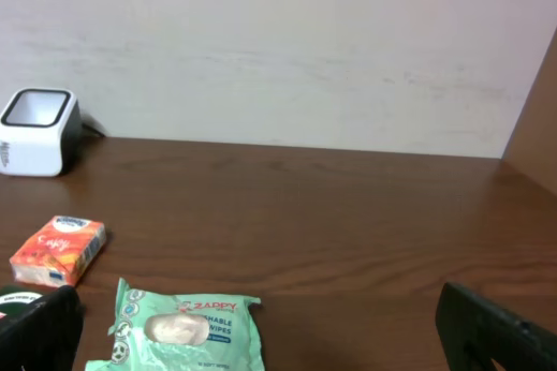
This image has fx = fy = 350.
to point at the pale green wipes pack how must the gripper move in left right and up down
In millimeters, please. 29 millimeters left, 123 millimeters down
How far ahead of your fingertips is the orange-printed packet, counting only the way the gripper faces, in millimeters? 172 millimeters
Going 63 millimeters along the direction the fingers point: short of the pale green wipes pack still? yes
How should I move, left or right, to get my gripper in line with the orange-printed packet? left
